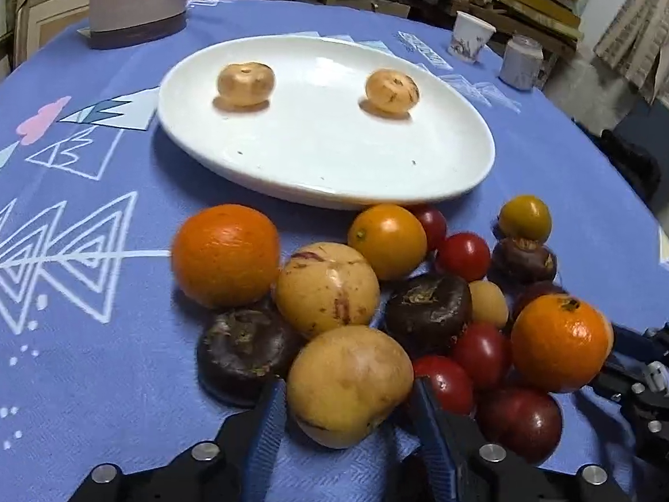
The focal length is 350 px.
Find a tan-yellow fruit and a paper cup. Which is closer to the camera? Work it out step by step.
Tan-yellow fruit: at (345, 382), depth: about 10.7 cm
Paper cup: at (473, 32), depth: about 44.7 cm
Comparison: 10.7 < 44.7
Answer: tan-yellow fruit
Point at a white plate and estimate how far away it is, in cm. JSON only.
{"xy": [310, 149], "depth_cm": 22.4}
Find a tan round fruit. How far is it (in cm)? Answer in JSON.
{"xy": [393, 92], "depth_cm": 25.0}
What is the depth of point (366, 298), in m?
0.141
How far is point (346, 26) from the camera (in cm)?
46.7
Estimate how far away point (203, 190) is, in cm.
19.1
